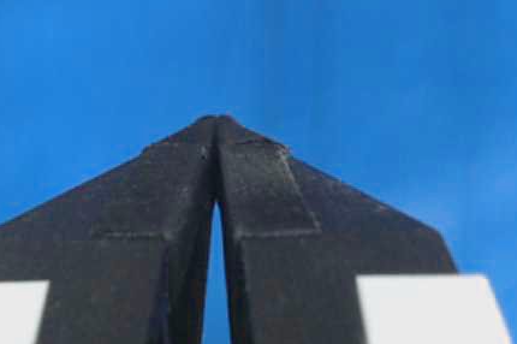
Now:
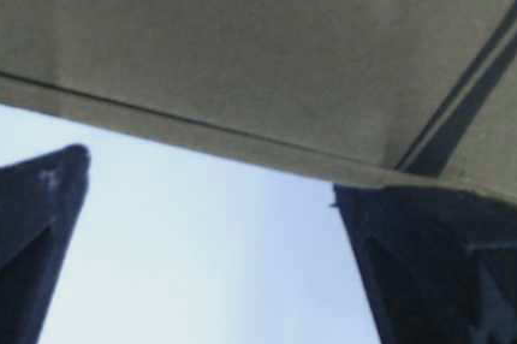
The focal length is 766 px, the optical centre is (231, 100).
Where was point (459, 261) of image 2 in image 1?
on the gripper
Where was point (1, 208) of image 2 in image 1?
on the gripper
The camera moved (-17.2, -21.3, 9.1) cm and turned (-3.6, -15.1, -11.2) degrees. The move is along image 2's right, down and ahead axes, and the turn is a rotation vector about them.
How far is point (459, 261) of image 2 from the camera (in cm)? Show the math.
Same point in image 1: it moves with the camera, so can't triangulate
Estimated depth: about 9.5 cm
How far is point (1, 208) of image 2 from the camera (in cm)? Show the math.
Same point in image 1: it moves with the camera, so can't triangulate
Estimated depth: about 11.1 cm
